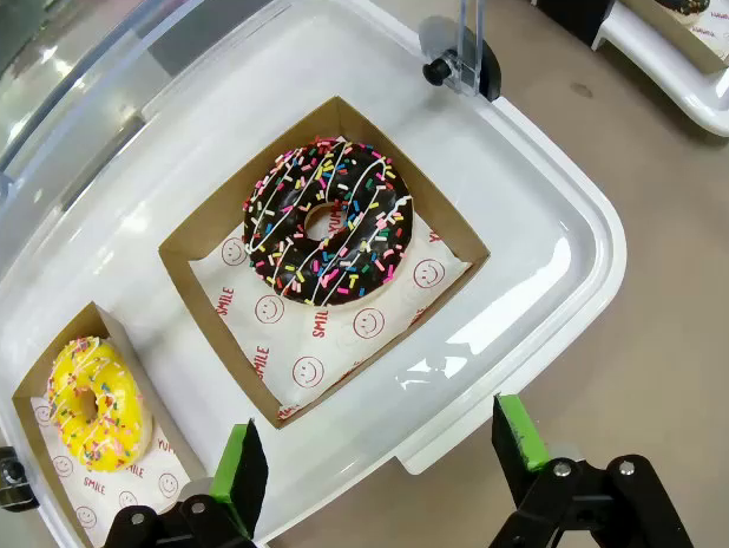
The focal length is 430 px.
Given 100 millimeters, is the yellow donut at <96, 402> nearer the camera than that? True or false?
False
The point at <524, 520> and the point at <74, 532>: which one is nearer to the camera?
point at <524, 520>
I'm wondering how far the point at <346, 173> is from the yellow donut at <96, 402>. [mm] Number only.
219
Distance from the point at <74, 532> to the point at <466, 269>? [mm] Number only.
335
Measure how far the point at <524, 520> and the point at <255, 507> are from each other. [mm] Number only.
78
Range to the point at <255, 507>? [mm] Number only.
111
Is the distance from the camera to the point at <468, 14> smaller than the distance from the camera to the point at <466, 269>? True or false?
True
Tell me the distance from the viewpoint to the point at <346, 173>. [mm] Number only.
219
